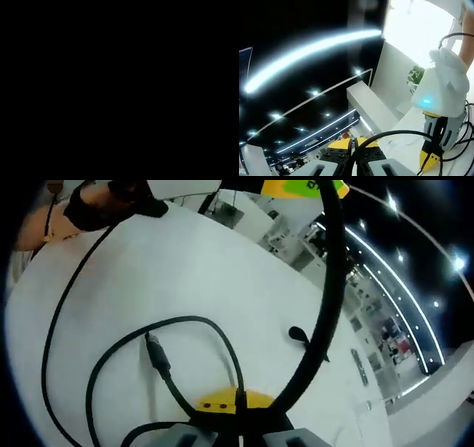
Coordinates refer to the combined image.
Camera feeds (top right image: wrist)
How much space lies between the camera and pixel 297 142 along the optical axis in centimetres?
358.2

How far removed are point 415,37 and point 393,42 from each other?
0.788 meters

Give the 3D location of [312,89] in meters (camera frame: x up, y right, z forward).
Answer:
(-0.022, -1.344, 2.647)

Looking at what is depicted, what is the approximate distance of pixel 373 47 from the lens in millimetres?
2928

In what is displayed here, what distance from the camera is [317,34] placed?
1.717 m

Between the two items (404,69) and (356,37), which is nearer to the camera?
(356,37)

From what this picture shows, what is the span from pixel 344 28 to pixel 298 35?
3.667 ft

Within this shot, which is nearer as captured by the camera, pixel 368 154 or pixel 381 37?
pixel 368 154

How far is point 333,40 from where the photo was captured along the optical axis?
1.912 m

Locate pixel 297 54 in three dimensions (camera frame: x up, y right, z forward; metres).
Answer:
(0.745, -1.265, 1.609)

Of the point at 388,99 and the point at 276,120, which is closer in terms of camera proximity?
the point at 276,120

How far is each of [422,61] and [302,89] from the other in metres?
3.401

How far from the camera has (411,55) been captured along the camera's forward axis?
2125 mm

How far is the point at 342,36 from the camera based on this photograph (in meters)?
1.968

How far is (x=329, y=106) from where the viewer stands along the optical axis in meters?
3.634

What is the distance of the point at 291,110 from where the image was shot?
2.250m

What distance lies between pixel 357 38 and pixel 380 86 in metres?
2.289

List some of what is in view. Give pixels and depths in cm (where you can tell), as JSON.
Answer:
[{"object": "potted plant", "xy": [416, 76], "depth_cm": 79.0}, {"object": "black data cable", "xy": [398, 131]}]
